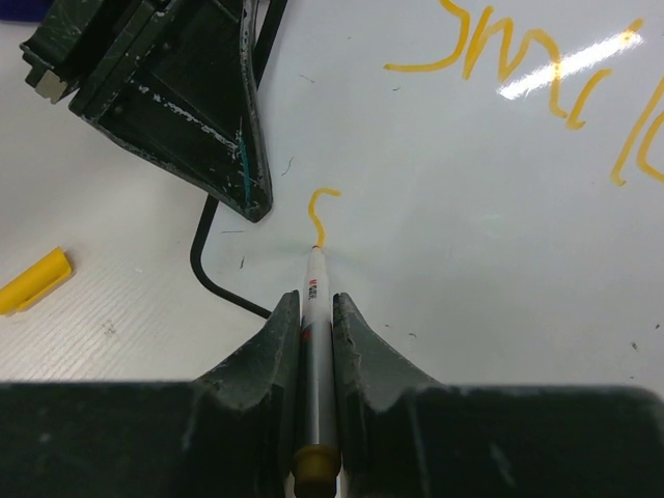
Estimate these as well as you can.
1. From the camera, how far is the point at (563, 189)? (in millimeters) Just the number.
201
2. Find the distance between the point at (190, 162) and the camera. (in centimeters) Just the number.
21.0
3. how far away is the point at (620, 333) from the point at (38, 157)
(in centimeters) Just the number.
32.8
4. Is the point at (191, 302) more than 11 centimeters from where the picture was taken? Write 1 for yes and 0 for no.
1
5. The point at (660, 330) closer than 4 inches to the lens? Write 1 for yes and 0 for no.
0
